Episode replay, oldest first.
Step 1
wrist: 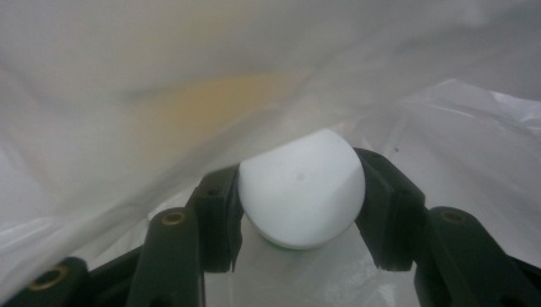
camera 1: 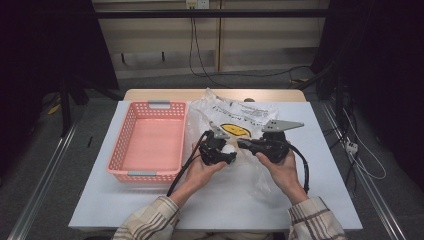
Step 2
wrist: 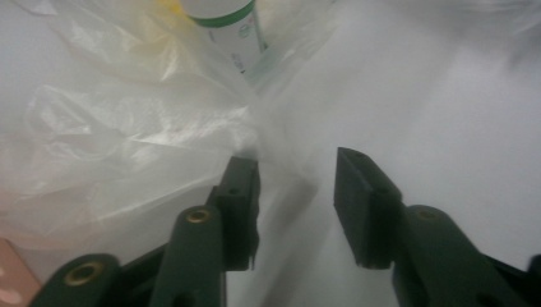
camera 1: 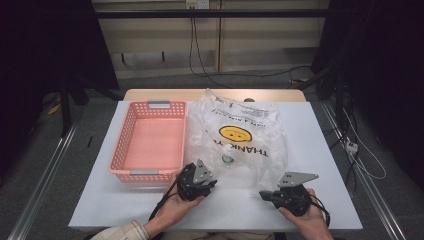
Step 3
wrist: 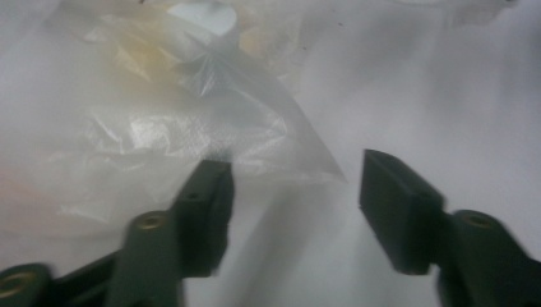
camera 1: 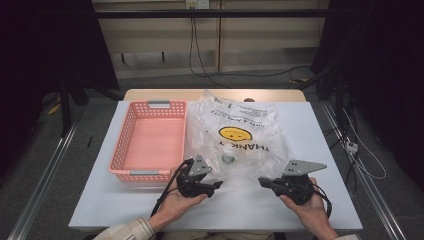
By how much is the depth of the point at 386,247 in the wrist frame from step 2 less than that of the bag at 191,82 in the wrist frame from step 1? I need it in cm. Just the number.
10.7
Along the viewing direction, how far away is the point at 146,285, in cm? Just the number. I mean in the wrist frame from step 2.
6.2
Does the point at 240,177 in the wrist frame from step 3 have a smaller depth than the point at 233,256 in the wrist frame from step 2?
No
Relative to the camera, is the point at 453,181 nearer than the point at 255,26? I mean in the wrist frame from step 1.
Yes
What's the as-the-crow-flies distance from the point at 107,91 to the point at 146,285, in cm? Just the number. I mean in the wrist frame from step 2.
14.4
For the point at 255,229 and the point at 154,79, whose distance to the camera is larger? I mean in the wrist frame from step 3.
point at 154,79
